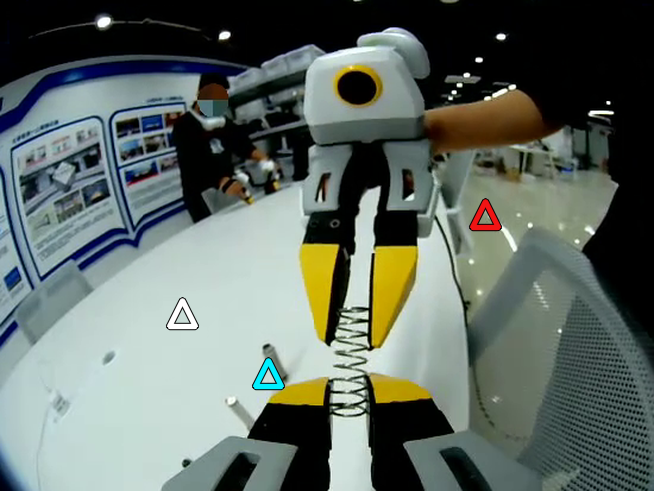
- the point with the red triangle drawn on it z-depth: 251.3 centimeters.
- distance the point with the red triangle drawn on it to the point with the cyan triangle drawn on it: 299.5 centimeters.
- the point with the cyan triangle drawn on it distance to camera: 28.7 centimeters.
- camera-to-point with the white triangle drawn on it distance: 44.6 centimeters.
